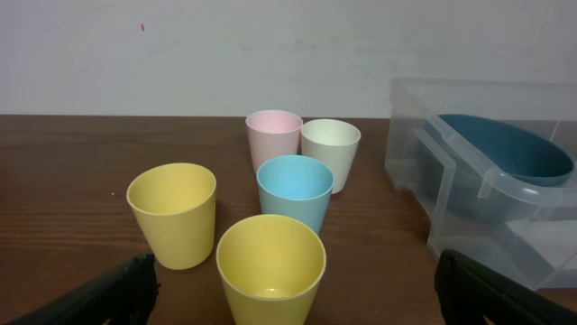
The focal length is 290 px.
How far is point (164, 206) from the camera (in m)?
0.290
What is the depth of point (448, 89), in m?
0.405
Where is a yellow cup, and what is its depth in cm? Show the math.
Position in the image: (171, 194)
Edge pixels: (171, 163), (171, 268)
Apparent size = 268 - 163 = 105 px
Real size: about 10.0 cm
Depth = focal length * real size / apparent size = 290 * 10.0 / 105 = 27.6 cm
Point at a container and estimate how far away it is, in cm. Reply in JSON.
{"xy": [499, 208], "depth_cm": 23.8}
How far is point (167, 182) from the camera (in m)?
0.287
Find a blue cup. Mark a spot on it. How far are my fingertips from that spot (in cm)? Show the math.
Where the fingertips would meet: at (288, 267), depth: about 9.5 cm
Blue cup: at (295, 179), depth: about 32.2 cm
Ahead = object depth - fingertip depth = 32.2 - 9.5 = 22.7 cm
Right of the fingertips: about 0.5 cm
Down from the fingertips: about -1.6 cm
Total distance = sqrt(ahead^2 + right^2 + down^2) = sqrt(22.7^2 + 0.5^2 + (-1.6)^2) = 22.8 cm
